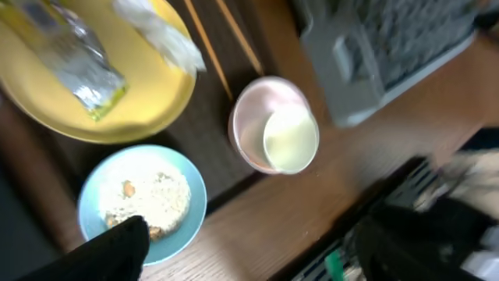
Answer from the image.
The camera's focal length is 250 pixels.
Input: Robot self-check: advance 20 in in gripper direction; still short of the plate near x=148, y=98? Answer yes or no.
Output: No
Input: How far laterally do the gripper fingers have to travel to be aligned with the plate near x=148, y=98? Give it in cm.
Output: Left: 12.0 cm
